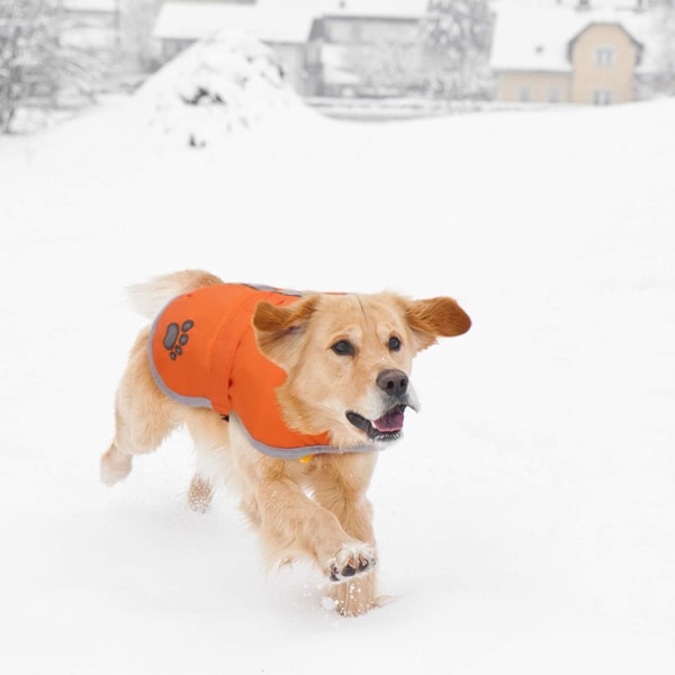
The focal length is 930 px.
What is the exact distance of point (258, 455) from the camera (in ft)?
11.5

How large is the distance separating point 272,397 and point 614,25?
36.1m

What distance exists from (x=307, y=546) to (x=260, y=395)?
60 centimetres

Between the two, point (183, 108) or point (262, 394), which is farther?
point (183, 108)

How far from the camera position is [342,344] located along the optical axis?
3.30 m

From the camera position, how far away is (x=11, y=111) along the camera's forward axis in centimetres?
1694

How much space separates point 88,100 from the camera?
60.8ft

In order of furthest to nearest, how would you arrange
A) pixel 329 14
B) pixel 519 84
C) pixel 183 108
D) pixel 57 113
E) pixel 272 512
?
pixel 329 14 → pixel 519 84 → pixel 57 113 → pixel 183 108 → pixel 272 512

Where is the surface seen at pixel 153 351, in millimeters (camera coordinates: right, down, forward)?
(-850, 65, 4289)

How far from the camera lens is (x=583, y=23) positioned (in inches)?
1462

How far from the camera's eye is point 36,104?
1730 cm

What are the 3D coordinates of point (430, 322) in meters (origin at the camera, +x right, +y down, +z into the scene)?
(0.36, -0.06, 3.61)

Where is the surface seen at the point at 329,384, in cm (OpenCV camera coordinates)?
(-3, 17, 332)

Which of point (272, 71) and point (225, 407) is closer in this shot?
point (225, 407)

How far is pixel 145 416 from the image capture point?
4.40 metres

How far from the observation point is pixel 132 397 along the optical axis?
14.6 feet

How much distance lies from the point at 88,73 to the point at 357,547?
16.9m

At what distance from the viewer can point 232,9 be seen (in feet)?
134

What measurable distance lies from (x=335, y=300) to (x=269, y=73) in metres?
12.8

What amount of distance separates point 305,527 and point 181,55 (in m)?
14.6

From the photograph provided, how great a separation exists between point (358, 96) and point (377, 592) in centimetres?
3224

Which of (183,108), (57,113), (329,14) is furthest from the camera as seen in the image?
(329,14)

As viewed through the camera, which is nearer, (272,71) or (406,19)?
(272,71)
